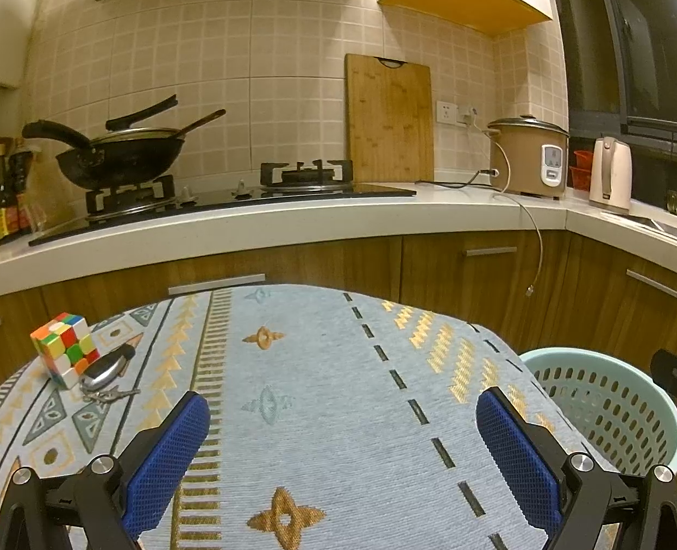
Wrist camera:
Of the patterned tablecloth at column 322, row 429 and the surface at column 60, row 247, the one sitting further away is the surface at column 60, row 247.
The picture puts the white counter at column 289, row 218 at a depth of 45.9 cm.
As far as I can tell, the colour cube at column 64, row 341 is 24.2 cm from the camera.
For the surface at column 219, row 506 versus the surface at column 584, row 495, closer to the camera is the surface at column 584, row 495.
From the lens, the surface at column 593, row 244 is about 59.3 cm away.
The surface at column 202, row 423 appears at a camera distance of 9.9 cm.
